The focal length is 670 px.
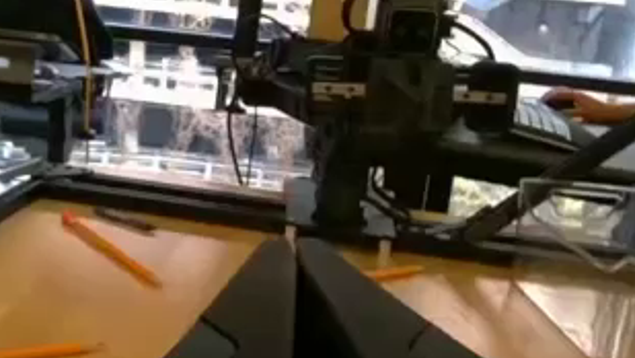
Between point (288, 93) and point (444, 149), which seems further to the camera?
point (444, 149)

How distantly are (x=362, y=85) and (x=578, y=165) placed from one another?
0.955 feet

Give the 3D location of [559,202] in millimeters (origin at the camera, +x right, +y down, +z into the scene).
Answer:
(275, 26, 806)

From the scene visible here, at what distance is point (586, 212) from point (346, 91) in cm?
38.0

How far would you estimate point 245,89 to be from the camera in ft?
3.094

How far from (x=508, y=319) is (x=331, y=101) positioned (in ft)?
0.842

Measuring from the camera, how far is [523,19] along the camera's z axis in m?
2.822

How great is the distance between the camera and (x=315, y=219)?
779mm

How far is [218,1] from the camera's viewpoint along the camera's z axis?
2.986 meters

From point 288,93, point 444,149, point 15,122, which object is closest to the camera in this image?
point 288,93

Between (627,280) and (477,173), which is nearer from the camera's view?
(627,280)

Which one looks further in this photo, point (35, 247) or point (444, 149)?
point (444, 149)

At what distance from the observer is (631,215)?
2.714 feet

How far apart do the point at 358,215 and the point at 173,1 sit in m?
2.455

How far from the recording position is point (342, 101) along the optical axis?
2.034ft

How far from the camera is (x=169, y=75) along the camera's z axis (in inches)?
115.92

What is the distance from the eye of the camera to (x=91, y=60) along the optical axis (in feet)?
8.169

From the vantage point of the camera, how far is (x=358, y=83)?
2.028ft

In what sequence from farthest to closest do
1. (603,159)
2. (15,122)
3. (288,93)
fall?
(15,122) > (288,93) > (603,159)

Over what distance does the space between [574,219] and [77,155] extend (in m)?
2.041

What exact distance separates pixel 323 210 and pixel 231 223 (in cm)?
10.9

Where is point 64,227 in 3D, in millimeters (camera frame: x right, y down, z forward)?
(-274, 52, 694)

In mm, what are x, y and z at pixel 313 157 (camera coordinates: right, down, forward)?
(-7, -27, 815)
